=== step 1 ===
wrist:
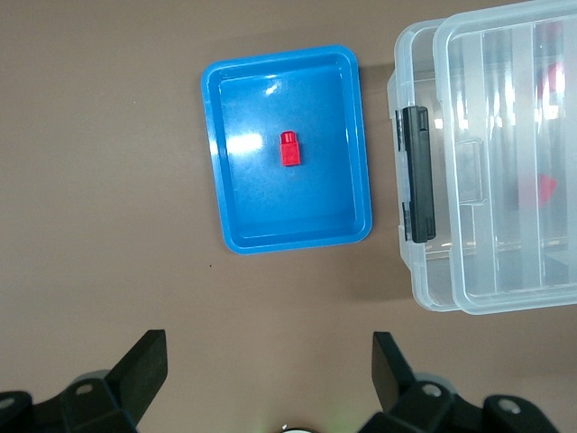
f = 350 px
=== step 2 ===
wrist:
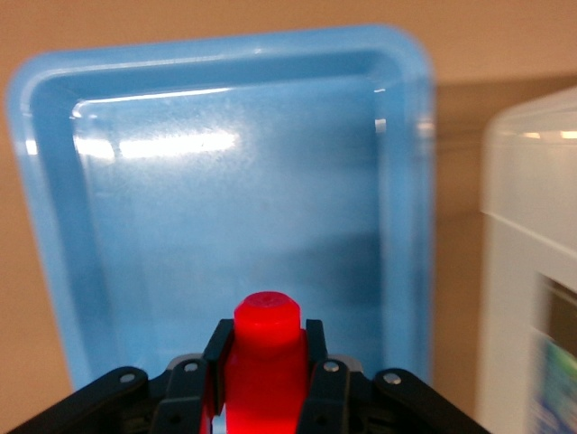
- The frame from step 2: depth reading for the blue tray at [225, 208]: 25.4 cm
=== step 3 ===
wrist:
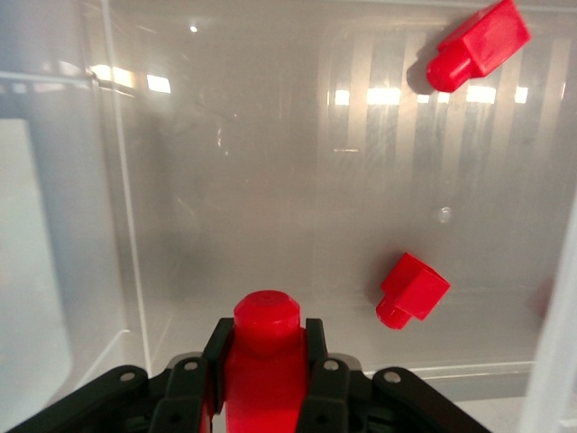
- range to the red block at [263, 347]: 13.0 cm
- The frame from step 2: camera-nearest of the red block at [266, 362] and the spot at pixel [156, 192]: the red block at [266, 362]
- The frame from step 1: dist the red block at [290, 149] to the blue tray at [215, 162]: 13.4 cm
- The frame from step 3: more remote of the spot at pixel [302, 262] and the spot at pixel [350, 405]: the spot at pixel [302, 262]
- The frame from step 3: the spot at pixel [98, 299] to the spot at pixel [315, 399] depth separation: 18.4 cm
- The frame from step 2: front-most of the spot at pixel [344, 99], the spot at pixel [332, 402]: the spot at pixel [332, 402]
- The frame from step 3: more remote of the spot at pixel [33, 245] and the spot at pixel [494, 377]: the spot at pixel [494, 377]
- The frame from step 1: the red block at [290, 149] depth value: 59.2 cm
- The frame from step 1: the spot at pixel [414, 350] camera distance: 67.9 cm
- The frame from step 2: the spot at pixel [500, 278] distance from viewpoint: 25.8 cm
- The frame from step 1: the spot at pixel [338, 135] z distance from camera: 61.9 cm
